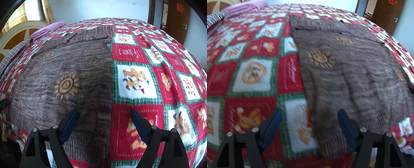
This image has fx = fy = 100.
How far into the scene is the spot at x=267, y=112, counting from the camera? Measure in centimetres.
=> It's 11.7 cm away.
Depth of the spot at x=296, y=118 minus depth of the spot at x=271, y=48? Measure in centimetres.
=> That's about -7.7 cm.
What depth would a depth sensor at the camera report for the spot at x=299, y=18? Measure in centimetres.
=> That's 34.2 cm.
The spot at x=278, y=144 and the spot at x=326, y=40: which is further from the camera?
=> The spot at x=326, y=40, I'd say.
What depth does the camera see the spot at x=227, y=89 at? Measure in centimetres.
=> Approximately 12.3 cm.
